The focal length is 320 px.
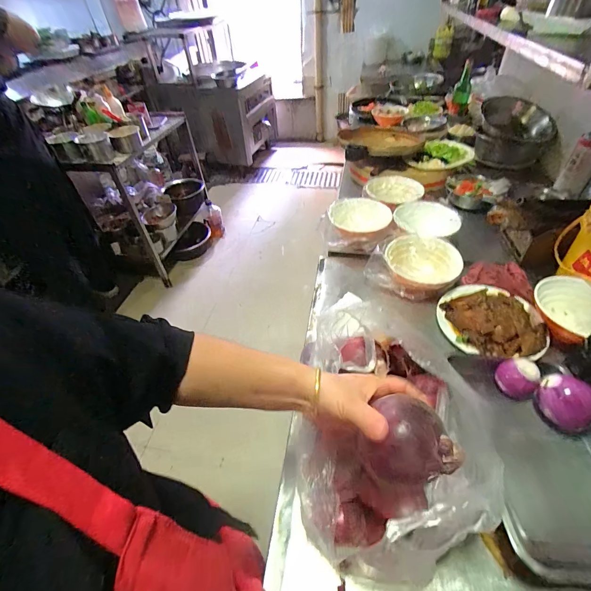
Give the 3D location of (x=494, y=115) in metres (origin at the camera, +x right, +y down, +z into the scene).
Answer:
(0.813, -0.736, 1.305)

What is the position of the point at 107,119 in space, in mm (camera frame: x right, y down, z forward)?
(-997, -933, 1689)

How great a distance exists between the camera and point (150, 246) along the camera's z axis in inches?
74.66

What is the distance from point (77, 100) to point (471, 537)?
2.274 metres

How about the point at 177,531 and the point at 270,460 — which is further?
the point at 270,460

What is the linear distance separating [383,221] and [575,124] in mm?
998

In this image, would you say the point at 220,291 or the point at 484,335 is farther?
the point at 220,291

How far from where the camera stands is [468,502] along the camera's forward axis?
33.6 cm

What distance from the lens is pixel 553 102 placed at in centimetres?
122.7

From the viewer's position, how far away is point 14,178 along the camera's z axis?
5.205 feet

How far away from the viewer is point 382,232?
923mm

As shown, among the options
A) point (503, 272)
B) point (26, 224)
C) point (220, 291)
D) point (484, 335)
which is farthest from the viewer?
point (220, 291)

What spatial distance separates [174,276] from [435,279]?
1.938m

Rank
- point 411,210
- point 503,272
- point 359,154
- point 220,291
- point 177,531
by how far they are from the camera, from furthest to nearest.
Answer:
1. point 220,291
2. point 359,154
3. point 411,210
4. point 503,272
5. point 177,531

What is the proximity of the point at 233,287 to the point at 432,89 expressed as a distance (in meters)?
1.845

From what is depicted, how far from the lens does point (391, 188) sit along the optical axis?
3.685 ft

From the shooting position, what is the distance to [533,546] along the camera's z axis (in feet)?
1.413

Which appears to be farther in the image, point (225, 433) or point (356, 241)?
point (225, 433)

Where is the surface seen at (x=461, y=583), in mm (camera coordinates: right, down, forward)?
(226, 393, 436)

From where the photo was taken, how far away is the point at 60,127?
1.618 metres

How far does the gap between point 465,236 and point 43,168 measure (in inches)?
77.08

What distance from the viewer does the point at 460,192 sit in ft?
3.519

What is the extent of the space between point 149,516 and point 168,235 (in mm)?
1959
